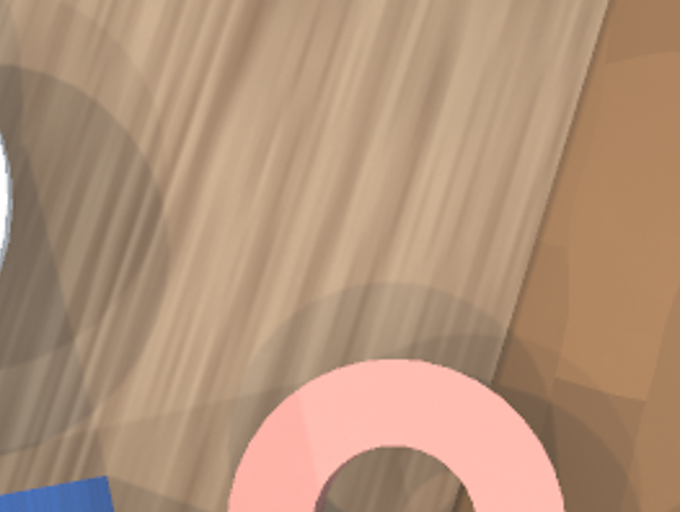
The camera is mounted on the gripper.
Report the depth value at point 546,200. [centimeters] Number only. 31.4
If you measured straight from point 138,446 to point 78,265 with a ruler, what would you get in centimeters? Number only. 4.1
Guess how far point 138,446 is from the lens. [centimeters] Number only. 31.8
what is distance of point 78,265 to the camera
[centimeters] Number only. 32.3
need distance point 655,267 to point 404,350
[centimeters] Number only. 5.5
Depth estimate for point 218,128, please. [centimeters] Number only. 32.2
